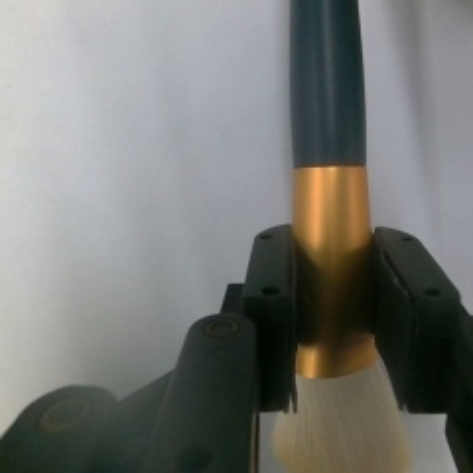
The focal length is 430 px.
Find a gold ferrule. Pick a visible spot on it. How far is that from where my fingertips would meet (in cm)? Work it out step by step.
Where the fingertips would meet: at (328, 260), depth ≈ 11.2 cm
Gold ferrule: at (332, 221), depth ≈ 8.3 cm
Ahead = object depth - fingertip depth = 8.3 - 11.2 = -2.9 cm
Right of the fingertips ≈ -0.2 cm
Down from the fingertips ≈ -0.9 cm
Total distance = sqrt(ahead^2 + right^2 + down^2) = sqrt((-2.9)^2 + (-0.2)^2 + (-0.9)^2) = 3.0 cm
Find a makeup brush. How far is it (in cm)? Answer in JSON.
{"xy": [339, 436], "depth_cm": 7.5}
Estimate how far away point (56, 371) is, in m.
0.14
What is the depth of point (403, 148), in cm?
12.3
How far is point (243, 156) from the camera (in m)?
0.13
